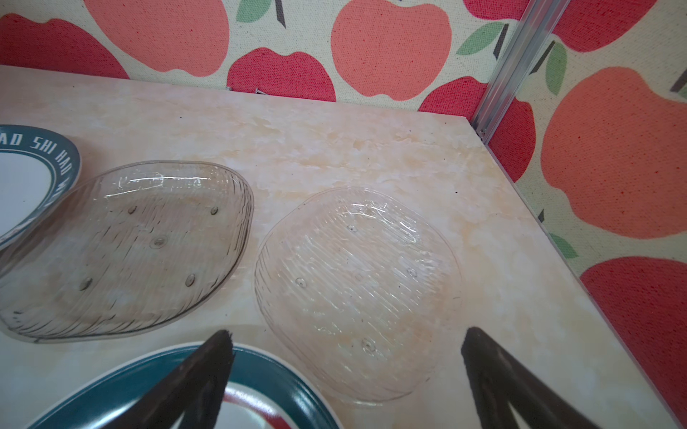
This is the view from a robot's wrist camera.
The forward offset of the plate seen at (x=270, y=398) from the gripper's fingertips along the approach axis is 1.2 cm.
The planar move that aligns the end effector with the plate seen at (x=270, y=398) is 4.1 cm to the left and 5.9 cm down.
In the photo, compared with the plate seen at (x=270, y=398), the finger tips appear higher.
